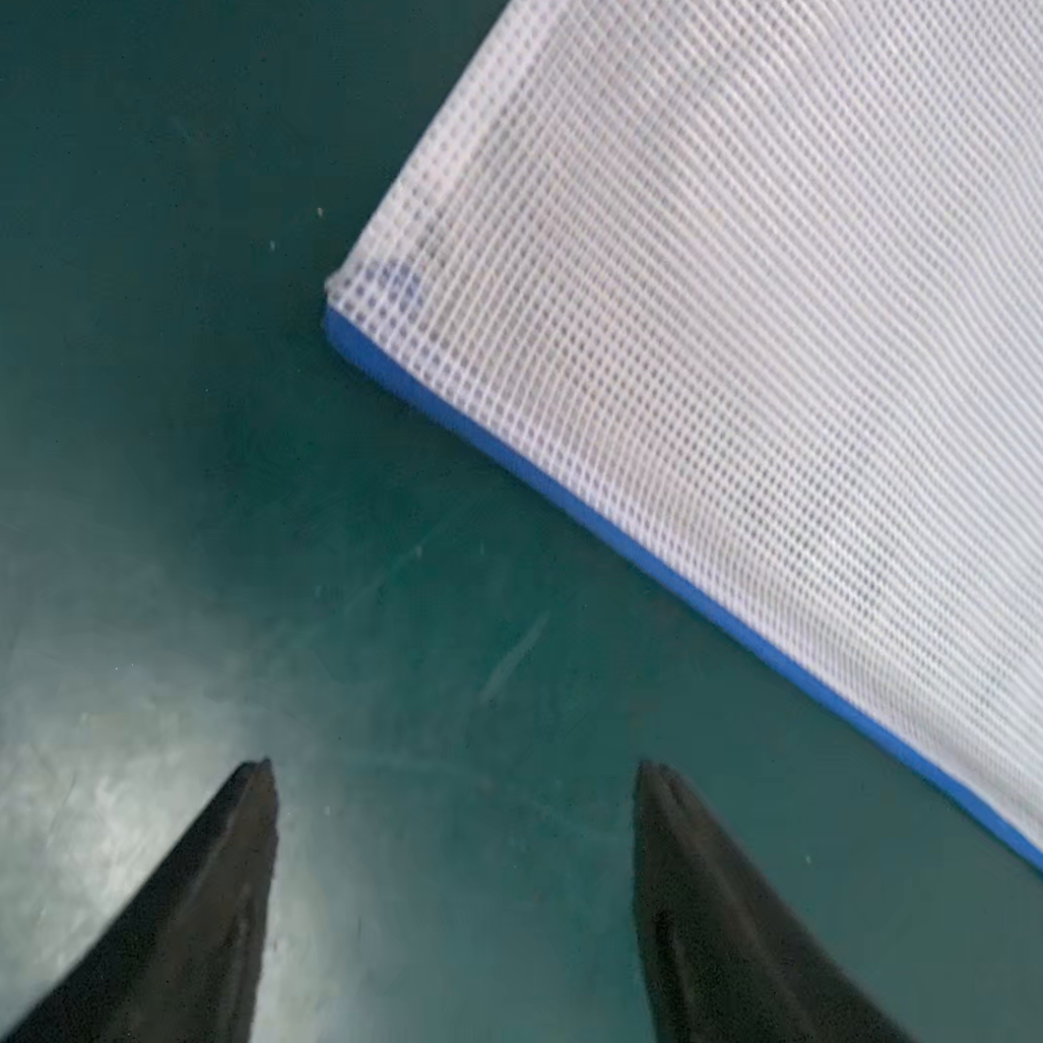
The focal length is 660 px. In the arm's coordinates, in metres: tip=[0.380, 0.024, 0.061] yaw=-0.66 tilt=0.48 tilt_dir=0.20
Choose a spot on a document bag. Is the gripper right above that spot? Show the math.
Document bag: pixel (908, 354)
Going straight down, the gripper lands at: (388, 662)
Error right in the picture ~ 0.137 m
Error up in the picture ~ 0.062 m
Picture right, in the arm's axes = (cos(yaw), sin(yaw)) = (cos(-0.66), sin(-0.66)) = (0.790, -0.613)
Picture up, in the arm's axes = (-sin(yaw), cos(yaw)) = (0.613, 0.790)
Move = error right * picture right + error up * picture up = 0.137 * (0.790, -0.613) + 0.062 * (0.613, 0.790) = (0.146, -0.035) m
Target = tip + move = (0.380, 0.024) + (0.146, -0.035) = (0.526, -0.011) m
Length of the move = sqrt(0.146**2 + (-0.035)**2) = 0.150 m
Lined up (within 0.02 m)? 0.150 >= 0.02, so no
